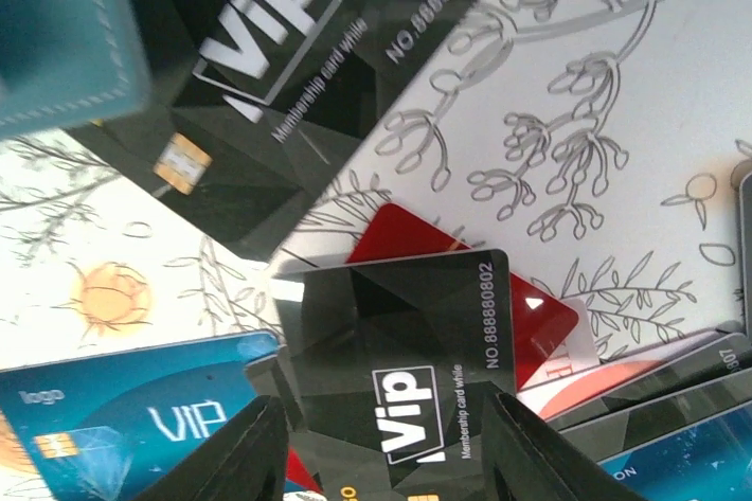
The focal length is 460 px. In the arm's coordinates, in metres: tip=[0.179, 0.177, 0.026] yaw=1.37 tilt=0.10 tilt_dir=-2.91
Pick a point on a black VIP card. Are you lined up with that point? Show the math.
Black VIP card: pixel (396, 340)
Going straight down, the gripper lands at: (394, 371)
Error right in the image ≈ 0.000 m
Error up in the image ≈ 0.009 m
Image right, in the arm's axes = (cos(yaw), sin(yaw)) = (cos(1.37), sin(1.37)) = (0.199, 0.980)
Image up, in the arm's axes = (-sin(yaw), cos(yaw)) = (-0.980, 0.199)
Move = error right × image right + error up × image up = 0.000 × (0.199, 0.980) + 0.009 × (-0.980, 0.199) = (-0.009, 0.002) m
New position = tip + move = (0.179, 0.177) + (-0.009, 0.002) = (0.170, 0.179) m
Distance to move = √((-0.009)² + 0.002²) = 0.009 m
Lined up (within 0.02 m)? 0.009 < 0.02, so yes
